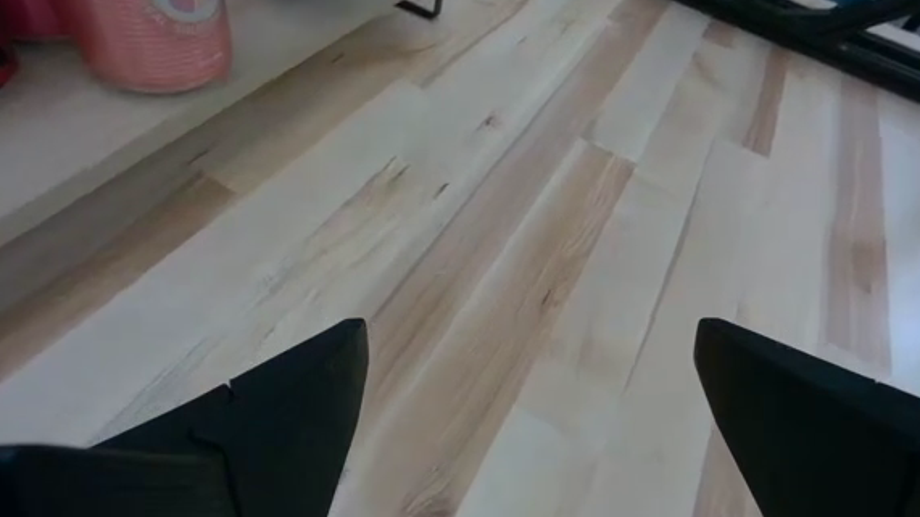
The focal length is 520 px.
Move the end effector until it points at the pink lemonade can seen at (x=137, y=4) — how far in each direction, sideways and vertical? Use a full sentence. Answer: The in-plane displacement between the gripper axis and the pink lemonade can seen at (x=137, y=4) amounts to 6.0 in left and 3.1 in up.
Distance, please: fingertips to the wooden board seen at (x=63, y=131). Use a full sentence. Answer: The gap between the jaw tips and the wooden board seen at (x=63, y=131) is about 9.0 in.
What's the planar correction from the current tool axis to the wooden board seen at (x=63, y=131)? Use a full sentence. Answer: Aligning the claw with the wooden board seen at (x=63, y=131) in the gripper's frame takes 7.4 in left and 1.1 in up.
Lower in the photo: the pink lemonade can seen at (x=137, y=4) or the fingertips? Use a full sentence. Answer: The fingertips are lower in the photo.
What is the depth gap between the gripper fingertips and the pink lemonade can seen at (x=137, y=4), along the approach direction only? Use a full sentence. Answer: In the gripper's forward direction, the gap from the tips to the pink lemonade can seen at (x=137, y=4) measures 5.3 in.
